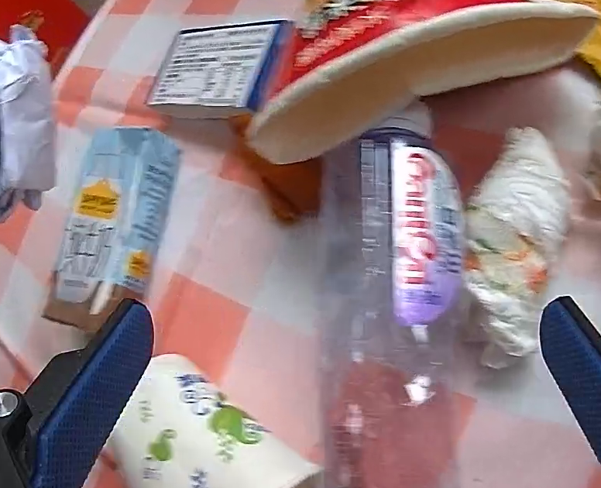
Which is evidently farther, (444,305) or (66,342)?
(66,342)

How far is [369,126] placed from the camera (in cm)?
17.4

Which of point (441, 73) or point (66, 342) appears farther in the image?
point (66, 342)

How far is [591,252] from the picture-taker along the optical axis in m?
0.163

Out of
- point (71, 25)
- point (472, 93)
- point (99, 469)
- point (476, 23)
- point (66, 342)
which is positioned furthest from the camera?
point (71, 25)

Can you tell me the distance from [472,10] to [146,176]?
186 mm

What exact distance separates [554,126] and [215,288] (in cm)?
17.8

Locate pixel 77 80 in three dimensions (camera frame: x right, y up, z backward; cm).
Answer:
(-19.6, 13.2, -36.3)

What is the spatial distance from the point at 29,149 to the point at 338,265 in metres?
0.112

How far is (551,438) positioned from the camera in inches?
6.02

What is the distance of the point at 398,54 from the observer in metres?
0.149

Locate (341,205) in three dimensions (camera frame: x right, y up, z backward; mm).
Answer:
(14, 14, -169)

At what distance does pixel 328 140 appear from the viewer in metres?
0.181

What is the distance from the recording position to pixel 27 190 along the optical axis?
14.7 cm

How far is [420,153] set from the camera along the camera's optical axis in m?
0.159

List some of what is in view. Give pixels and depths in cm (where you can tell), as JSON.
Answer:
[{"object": "clear plastic bottle", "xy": [396, 339]}, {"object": "paper cup", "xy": [209, 464], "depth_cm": 15.9}, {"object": "milk carton", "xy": [114, 223], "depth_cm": 24.6}, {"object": "red noodle bowl", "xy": [410, 45], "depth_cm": 14.5}]

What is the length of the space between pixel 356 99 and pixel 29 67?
11.8cm

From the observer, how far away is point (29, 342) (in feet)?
0.970
